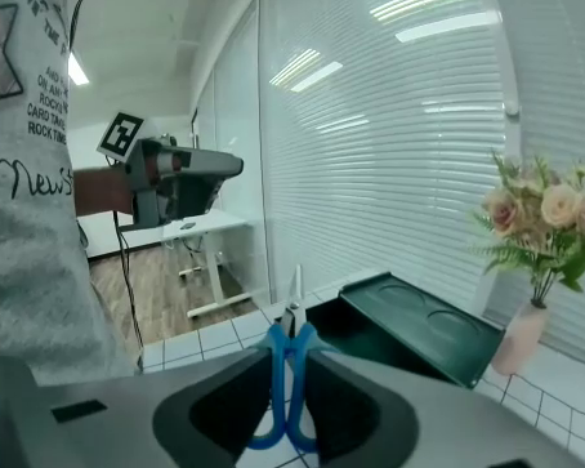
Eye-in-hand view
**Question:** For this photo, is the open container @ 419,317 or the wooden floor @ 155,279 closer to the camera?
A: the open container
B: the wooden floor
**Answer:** A

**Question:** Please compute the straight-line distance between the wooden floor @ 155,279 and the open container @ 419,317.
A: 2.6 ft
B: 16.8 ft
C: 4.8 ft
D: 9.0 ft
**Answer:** D

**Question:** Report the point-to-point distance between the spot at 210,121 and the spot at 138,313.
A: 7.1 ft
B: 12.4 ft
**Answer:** A

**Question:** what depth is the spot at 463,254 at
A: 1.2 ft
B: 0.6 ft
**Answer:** A

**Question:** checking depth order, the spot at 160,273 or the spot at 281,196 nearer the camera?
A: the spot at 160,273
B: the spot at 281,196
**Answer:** B

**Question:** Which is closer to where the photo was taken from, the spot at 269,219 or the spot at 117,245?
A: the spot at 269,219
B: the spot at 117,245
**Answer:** A

